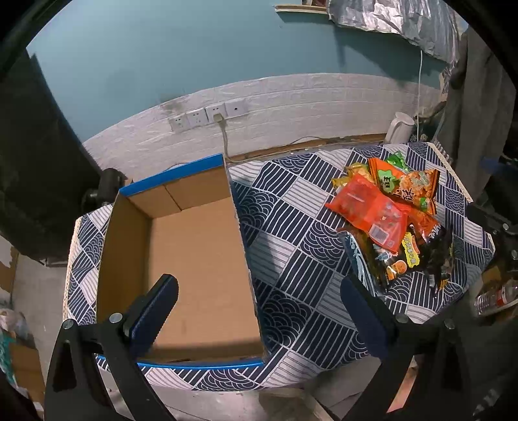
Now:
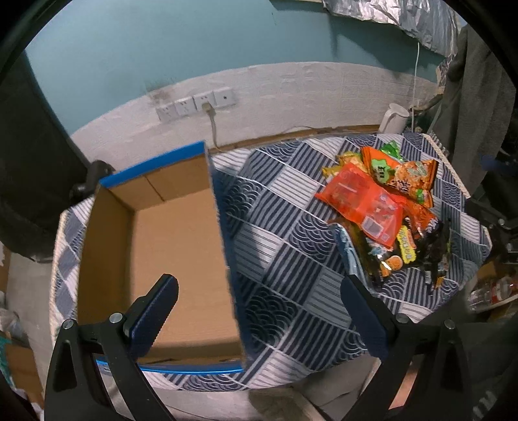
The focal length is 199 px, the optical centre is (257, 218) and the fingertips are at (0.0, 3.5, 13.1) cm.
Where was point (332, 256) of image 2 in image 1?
[341, 262]
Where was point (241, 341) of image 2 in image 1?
[261, 340]
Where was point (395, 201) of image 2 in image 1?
[400, 209]
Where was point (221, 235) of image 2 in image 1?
[242, 242]
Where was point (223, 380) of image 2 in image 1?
[239, 379]
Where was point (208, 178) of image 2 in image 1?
[228, 190]
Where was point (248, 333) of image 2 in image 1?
[264, 333]
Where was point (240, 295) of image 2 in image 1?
[257, 298]
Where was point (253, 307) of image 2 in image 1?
[268, 310]
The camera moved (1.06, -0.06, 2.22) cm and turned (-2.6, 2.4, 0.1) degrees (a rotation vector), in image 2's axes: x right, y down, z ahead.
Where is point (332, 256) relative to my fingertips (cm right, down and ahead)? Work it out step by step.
Same point in image 1: (341, 262)
Lens distortion: small
Without the rotation = (341, 262) rotated by (2.6, -2.4, -0.1) degrees = (331, 252)
Disparity in y = 252 - 256 = -4 px, too small to triangulate
Estimated depth ≈ 28.8 cm
Right of the camera ≈ 11.4 cm
Down from the camera ≈ 5.9 cm
From the fingertips = (right, down, depth) - fingertips = (11.4, 5.9, 28.8) - (0.0, 3.5, 13.1) = (11.4, 2.4, 15.7) cm
Would the fingertips close on that exact spot? no
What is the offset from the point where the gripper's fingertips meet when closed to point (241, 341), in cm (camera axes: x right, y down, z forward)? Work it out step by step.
Same point in image 1: (261, 340)
Lens distortion: too large to triangulate
Estimated depth ≈ 14.1 cm
Right of the camera ≈ -1.4 cm
Down from the camera ≈ 10.2 cm
From the fingertips = (right, down, depth) - fingertips = (-1.4, 10.2, 14.1) - (0.0, 3.5, 13.1) = (-1.4, 6.7, 1.0) cm
Would the fingertips close on that exact spot? no
